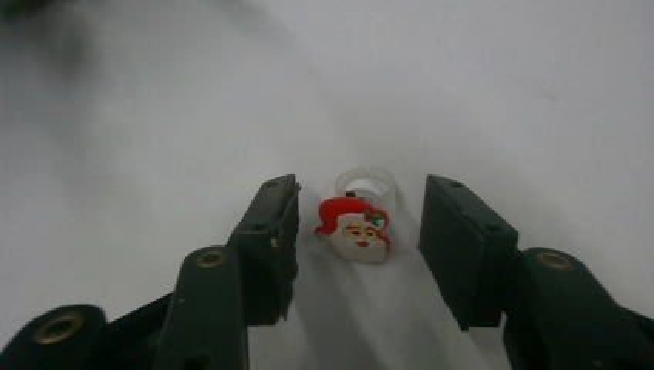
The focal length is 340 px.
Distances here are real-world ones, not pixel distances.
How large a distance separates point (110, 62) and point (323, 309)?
15.0cm

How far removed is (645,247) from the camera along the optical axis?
0.350 feet

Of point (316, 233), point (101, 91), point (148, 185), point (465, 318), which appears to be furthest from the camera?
point (101, 91)

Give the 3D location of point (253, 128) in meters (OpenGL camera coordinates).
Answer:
(-0.029, 0.023, -0.135)

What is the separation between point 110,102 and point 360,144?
0.110 m

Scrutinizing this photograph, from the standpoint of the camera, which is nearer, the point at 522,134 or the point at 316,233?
the point at 316,233

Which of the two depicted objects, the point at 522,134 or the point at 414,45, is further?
the point at 414,45

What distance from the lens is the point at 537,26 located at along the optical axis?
158mm

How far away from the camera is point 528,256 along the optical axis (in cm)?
6.6

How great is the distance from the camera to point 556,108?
13.4 cm

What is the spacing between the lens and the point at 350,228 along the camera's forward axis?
3.72 inches

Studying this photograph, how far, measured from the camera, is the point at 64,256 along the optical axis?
11.3 cm

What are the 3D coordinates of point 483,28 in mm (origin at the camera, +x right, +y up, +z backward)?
(75, 74, -159)

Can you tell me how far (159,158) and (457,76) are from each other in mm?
128

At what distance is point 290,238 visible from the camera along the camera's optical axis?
83 mm

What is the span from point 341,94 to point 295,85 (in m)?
0.021

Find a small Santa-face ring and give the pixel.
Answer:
(352,230)

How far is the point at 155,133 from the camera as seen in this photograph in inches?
5.35
